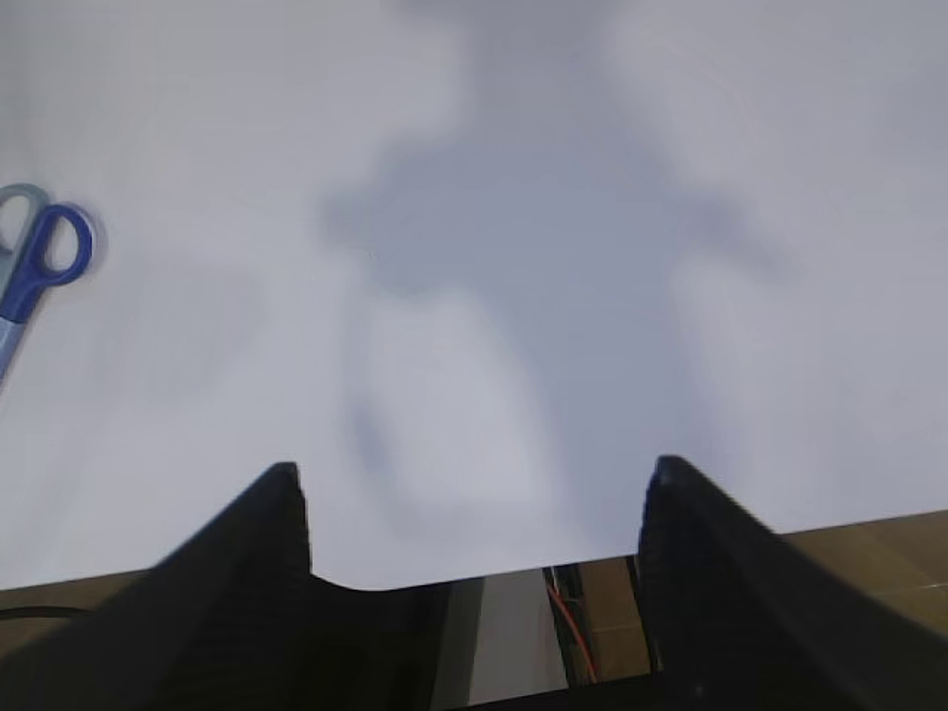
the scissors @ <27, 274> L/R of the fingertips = left
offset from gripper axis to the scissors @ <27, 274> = 18.4 centimetres to the left, then 3.5 centimetres down
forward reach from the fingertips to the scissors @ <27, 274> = 19.8 centimetres
